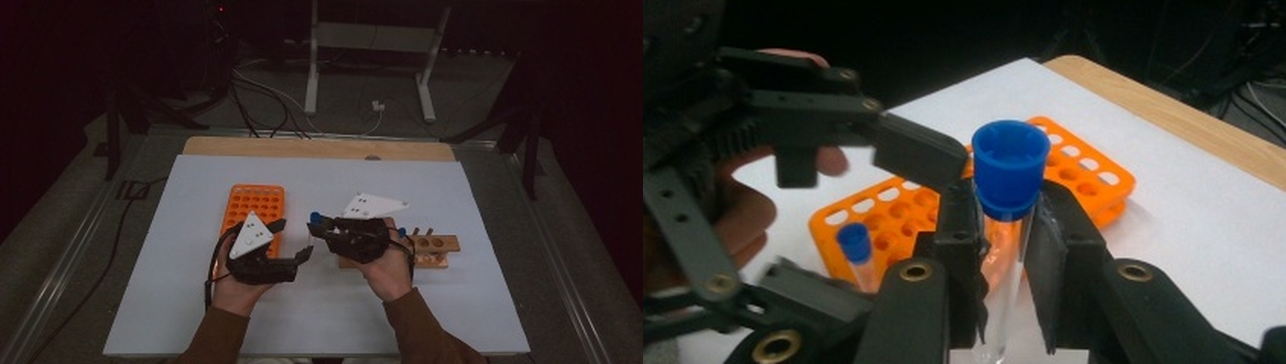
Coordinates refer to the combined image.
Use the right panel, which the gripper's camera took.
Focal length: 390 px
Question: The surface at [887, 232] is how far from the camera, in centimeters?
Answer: 29.0

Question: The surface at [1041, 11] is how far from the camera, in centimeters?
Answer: 147.6

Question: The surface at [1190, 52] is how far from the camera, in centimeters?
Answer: 135.9

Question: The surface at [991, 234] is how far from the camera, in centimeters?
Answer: 8.0

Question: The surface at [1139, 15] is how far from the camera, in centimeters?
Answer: 137.7

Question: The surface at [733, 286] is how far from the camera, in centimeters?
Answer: 10.3

